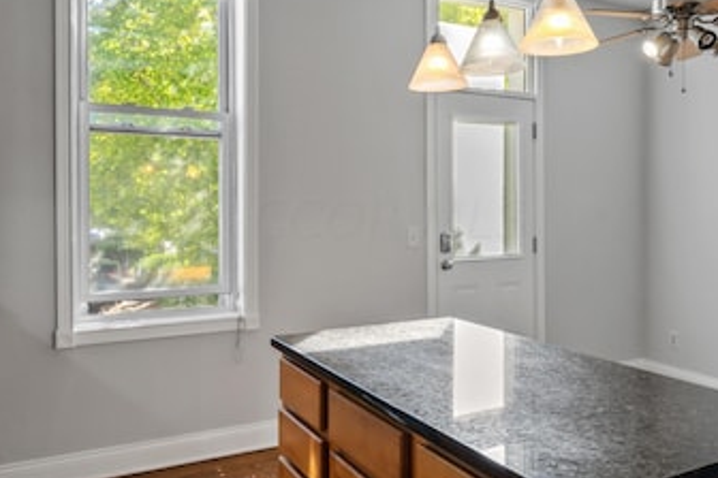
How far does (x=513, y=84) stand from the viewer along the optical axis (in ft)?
15.1

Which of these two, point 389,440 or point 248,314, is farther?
point 248,314

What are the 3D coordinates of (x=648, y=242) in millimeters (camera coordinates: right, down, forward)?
(2218, 23, 5107)

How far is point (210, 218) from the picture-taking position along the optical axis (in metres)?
3.66

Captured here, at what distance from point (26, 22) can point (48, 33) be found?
0.09 metres

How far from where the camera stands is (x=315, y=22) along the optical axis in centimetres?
377

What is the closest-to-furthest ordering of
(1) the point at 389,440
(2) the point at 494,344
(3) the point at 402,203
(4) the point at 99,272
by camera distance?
(1) the point at 389,440, (2) the point at 494,344, (4) the point at 99,272, (3) the point at 402,203

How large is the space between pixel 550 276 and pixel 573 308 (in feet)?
1.09

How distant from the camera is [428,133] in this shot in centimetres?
415

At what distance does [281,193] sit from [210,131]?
49cm

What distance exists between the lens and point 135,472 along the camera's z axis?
3.41 m

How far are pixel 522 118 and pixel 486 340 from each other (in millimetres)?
2801

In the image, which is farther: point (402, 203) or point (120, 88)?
point (402, 203)

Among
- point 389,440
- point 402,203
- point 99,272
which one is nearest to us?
point 389,440

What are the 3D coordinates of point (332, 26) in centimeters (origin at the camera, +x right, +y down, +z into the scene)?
(-15, -120, 382)

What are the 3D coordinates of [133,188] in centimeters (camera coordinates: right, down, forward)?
(-112, -25, 345)

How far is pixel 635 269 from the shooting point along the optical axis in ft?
16.8

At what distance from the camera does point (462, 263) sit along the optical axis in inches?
172

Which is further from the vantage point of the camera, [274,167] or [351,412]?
[274,167]

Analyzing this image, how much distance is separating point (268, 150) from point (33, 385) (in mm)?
1593

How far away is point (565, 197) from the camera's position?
4.78 m

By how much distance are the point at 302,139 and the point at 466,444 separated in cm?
273

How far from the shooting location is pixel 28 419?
3215 mm
